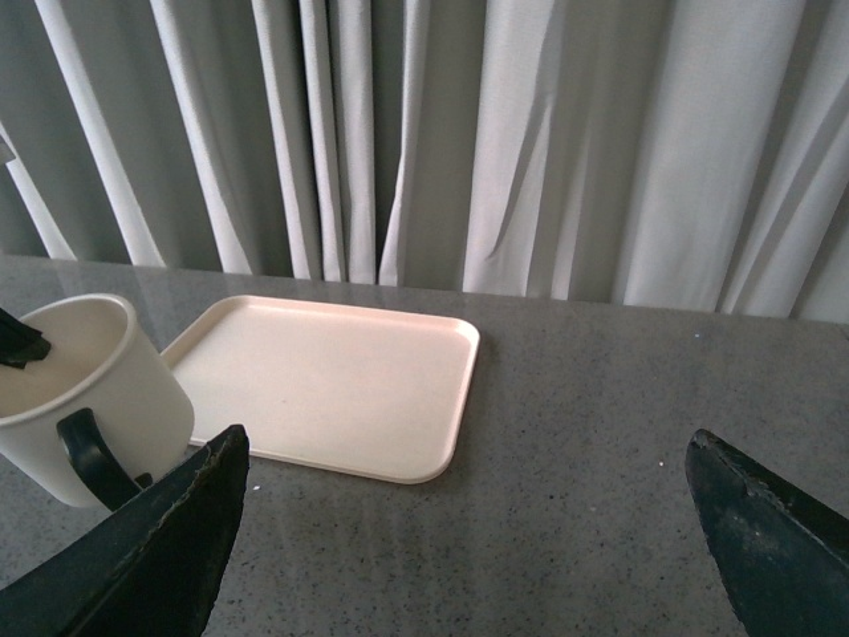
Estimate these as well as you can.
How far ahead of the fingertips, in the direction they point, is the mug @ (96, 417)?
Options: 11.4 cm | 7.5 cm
11.4 cm
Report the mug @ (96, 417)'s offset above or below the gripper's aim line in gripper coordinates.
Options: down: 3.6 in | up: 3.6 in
down: 3.6 in
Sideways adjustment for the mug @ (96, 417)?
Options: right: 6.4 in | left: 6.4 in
left: 6.4 in
